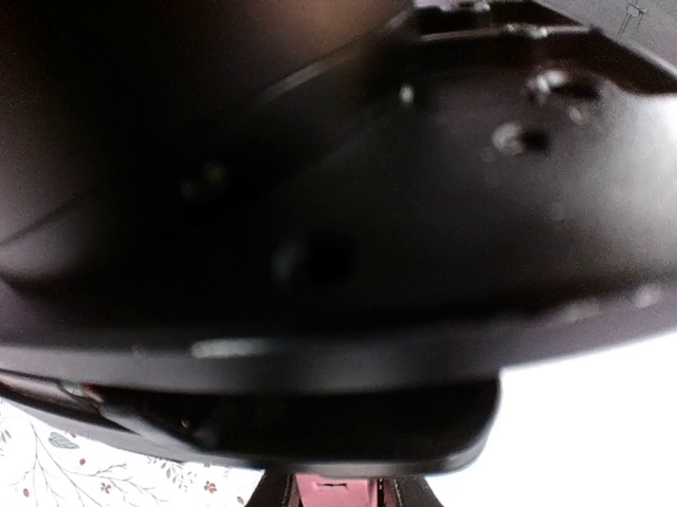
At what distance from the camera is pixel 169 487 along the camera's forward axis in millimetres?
286

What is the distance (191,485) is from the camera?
309 mm

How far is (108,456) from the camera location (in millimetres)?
263
